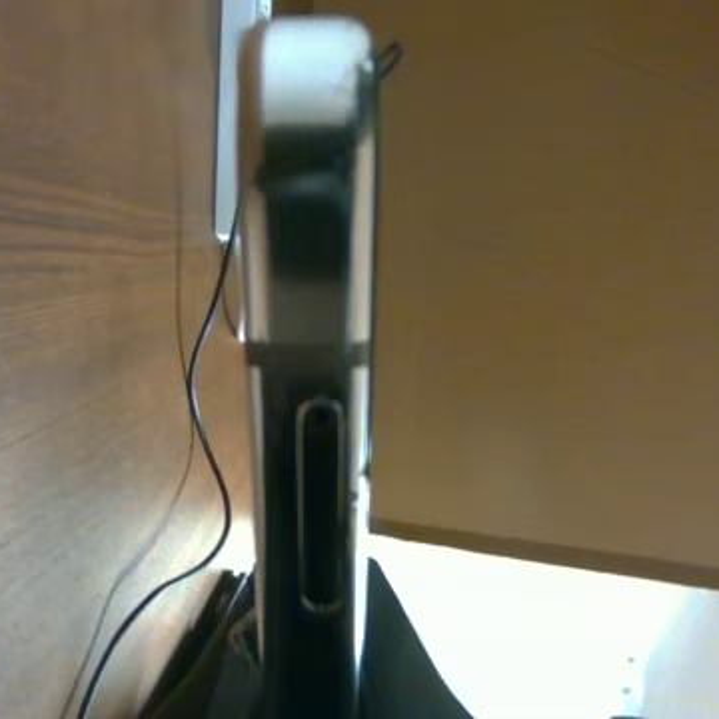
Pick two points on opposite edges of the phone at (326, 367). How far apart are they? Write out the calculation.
Physical span ≈ 1.1 cm
Opposite edges: (248, 367), (370, 367)
Span in the image = 370 - 248 = 122 px
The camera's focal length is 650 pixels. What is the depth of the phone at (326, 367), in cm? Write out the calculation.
Distance = focal length × physical span / span in the image = 650 × 1.1 / 122 = 5.9 cm
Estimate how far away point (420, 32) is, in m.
0.792
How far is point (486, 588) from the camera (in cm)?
295.5
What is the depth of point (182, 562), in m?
0.480
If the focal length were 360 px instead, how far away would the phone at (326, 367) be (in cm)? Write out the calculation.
Distance = focal length × physical span / span in the image = 360 × 1.1 / 122 = 3.2 cm
